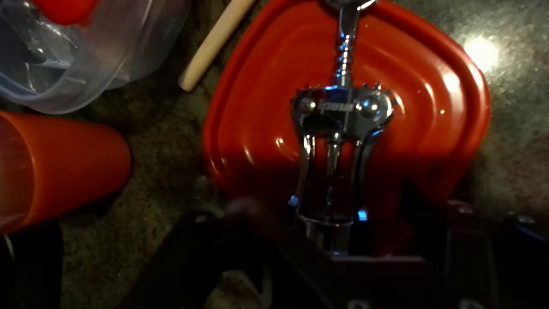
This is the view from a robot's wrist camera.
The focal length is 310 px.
What depth does the camera see the silver winged corkscrew at (341, 109) at? Not visible? Then just say "unknown".
=> 7.0in
How far is the orange-red cup from me, looking through this camera? Not visible? Then just say "unknown".
=> 8.5in
